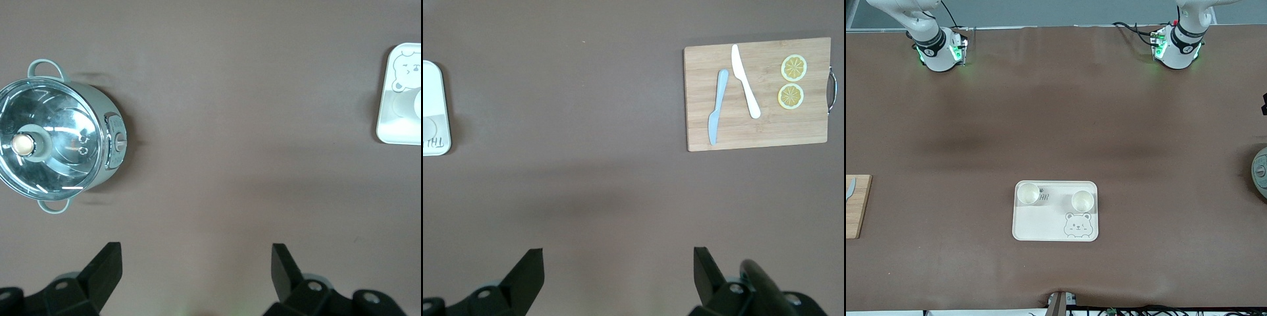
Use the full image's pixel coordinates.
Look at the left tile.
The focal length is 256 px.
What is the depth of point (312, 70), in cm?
57.8
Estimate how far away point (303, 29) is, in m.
0.564
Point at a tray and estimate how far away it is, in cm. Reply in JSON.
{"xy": [398, 128], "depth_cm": 58.6}
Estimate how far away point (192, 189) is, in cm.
64.0
